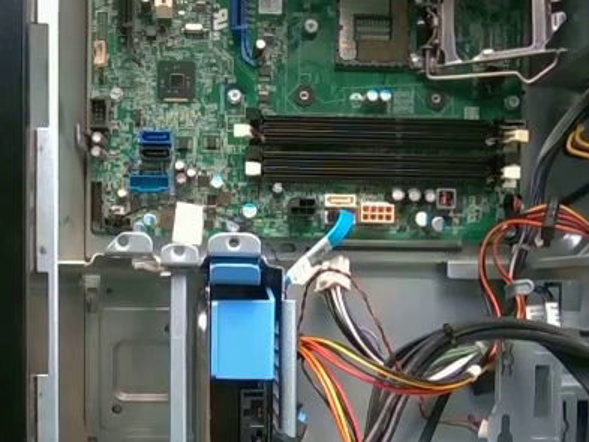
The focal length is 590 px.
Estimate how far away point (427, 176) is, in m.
0.332
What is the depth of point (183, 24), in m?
0.331
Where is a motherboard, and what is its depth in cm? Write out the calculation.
Location: (269, 96)
Edge pixels: (90, 90), (522, 90)
Size in pixels = 522 − 90 = 432 px
Physical size ≈ 24.5 cm
Depth = focal length × physical size / size in pixels = 590 × 24.5 / 432 = 33.5 cm
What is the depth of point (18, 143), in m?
0.176
